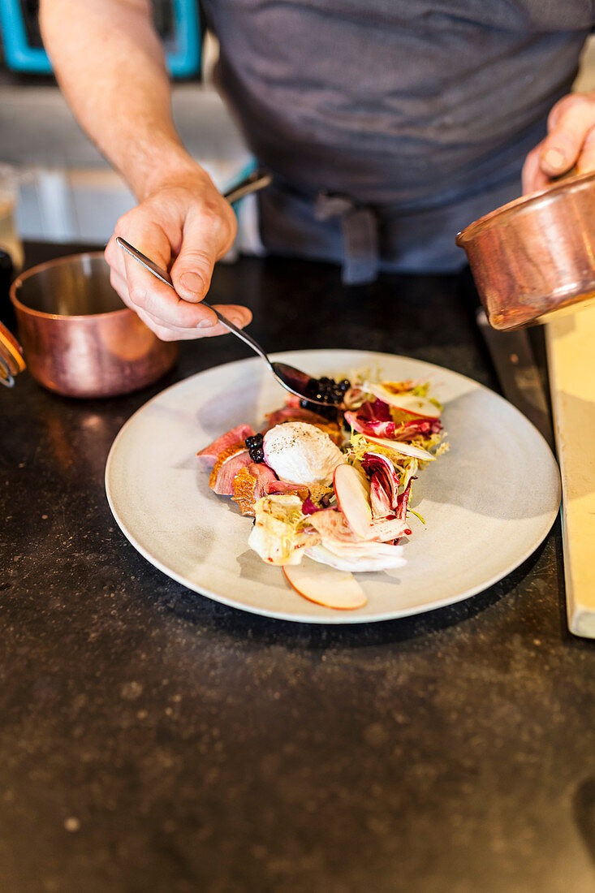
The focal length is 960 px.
Q: Determine the length of the apple slice at (x=326, y=586). Measure in cm. Digits only.
A: 5.1
Q: For a two-finger grasp, how wide is the salad on plate at (x=331, y=480), in cm? Digits only.
A: 15.0
Q: How far do you reckon the salad on plate at (x=331, y=480) is from the ceramic plate at (x=449, y=493), in cm? Digits only.
A: 7.7
Q: Work out how far the ceramic plate at (x=449, y=493) is from the camera's viewpoint. Measure in cm. Digits only.
A: 62.6
Q: Can you estimate how long the ceramic plate at (x=449, y=493) is, in cm? Digits only.
A: 29.3
